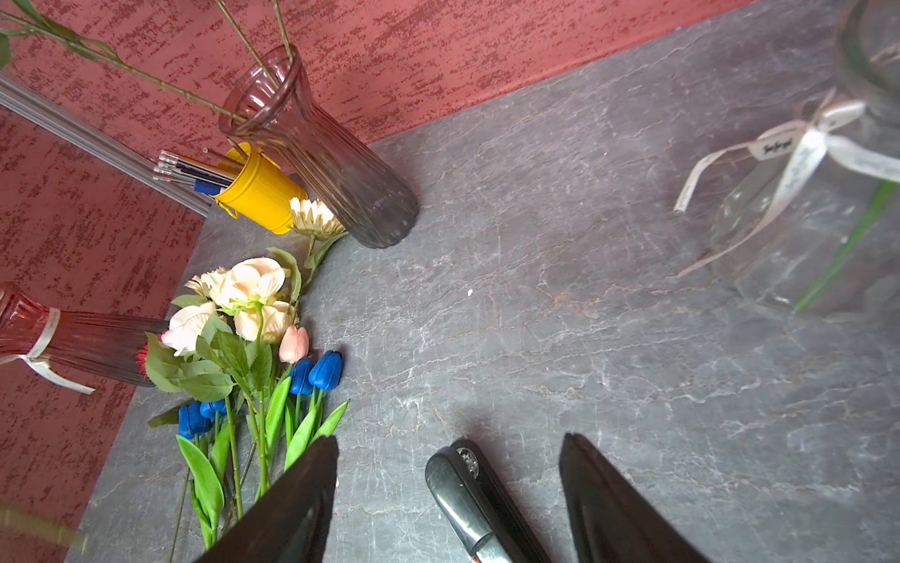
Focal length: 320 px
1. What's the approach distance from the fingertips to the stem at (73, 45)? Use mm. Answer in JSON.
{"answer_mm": 228}
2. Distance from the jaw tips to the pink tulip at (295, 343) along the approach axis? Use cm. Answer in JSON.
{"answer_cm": 26.8}
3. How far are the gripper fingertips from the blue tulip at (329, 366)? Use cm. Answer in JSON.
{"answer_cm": 31.6}
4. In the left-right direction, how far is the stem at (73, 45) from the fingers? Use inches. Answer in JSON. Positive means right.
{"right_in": -11.5}
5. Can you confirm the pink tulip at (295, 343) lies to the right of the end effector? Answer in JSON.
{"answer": false}
